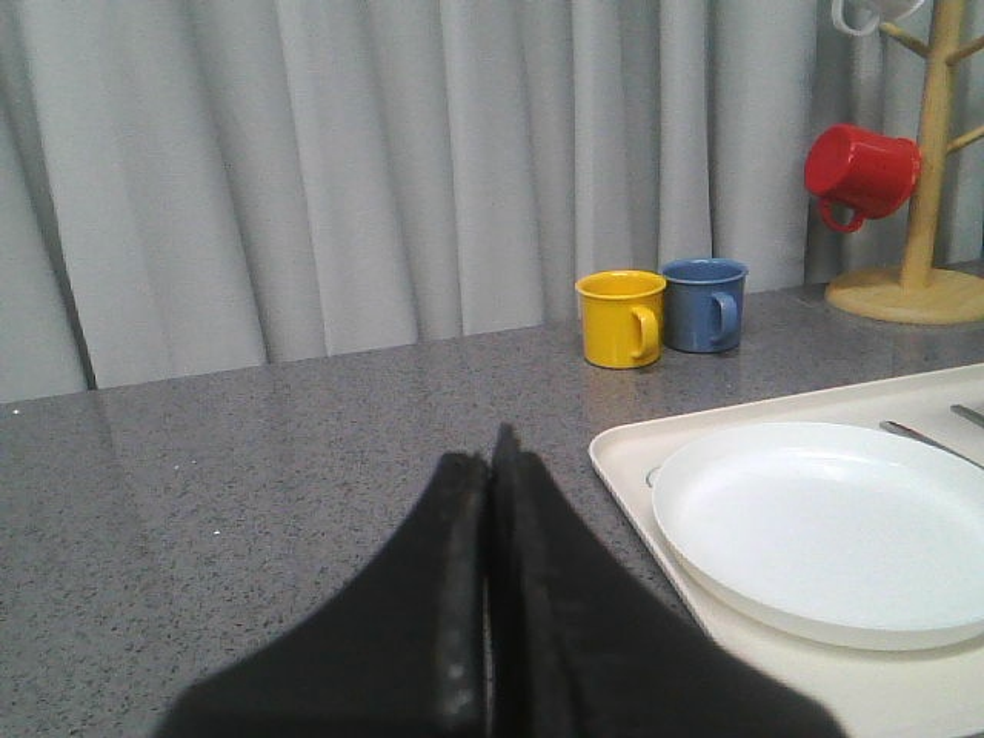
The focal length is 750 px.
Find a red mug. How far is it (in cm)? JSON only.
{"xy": [860, 172], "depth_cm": 67.4}
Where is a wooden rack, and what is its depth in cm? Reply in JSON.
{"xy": [926, 185], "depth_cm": 70.4}
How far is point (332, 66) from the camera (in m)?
0.661
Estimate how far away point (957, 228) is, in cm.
83.5
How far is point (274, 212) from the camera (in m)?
0.704
